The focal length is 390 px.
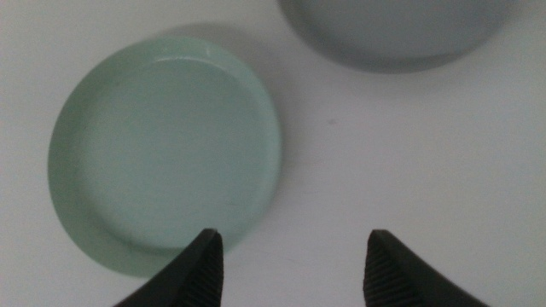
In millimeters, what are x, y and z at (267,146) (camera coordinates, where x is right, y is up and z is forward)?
(-5, 5, 303)

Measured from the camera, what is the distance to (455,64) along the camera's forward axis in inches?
11.43

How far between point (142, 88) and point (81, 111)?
0.06 metres

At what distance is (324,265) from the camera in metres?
0.28

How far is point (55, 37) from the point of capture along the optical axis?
14.53 inches

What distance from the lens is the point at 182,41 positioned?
1.105 feet

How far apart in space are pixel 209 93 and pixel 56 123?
5.21 inches

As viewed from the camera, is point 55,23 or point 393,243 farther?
point 55,23

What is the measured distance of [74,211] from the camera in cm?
30.8

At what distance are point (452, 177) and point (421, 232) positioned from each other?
0.147 feet

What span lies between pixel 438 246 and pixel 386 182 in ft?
0.18

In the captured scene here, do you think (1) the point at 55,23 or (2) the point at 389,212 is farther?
(1) the point at 55,23

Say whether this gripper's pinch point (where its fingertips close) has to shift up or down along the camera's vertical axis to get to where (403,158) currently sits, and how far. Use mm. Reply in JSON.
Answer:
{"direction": "up", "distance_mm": 28}

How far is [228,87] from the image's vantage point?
1.054ft

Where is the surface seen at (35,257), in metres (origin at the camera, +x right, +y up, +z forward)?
(-0.190, -0.084, 0.310)

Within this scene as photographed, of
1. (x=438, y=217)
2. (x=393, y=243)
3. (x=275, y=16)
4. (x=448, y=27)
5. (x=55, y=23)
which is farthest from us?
(x=55, y=23)

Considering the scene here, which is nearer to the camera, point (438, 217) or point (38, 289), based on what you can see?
point (438, 217)

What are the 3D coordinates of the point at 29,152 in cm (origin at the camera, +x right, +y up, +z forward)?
(-21.5, 0.0, 34.2)

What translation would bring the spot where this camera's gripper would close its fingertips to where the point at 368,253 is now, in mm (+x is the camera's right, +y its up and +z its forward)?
(21, 2, -6)

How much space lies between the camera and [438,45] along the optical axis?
11.64 inches

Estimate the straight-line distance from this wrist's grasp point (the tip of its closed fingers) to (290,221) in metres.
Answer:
0.17

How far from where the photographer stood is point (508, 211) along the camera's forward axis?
0.859 ft

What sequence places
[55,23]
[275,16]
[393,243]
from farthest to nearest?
[55,23], [275,16], [393,243]

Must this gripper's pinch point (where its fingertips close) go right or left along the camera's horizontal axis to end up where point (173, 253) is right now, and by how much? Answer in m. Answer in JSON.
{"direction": "left", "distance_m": 0.083}

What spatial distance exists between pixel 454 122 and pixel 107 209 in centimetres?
27.5

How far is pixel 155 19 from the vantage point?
1.155 ft

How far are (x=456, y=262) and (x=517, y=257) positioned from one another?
3.8 cm
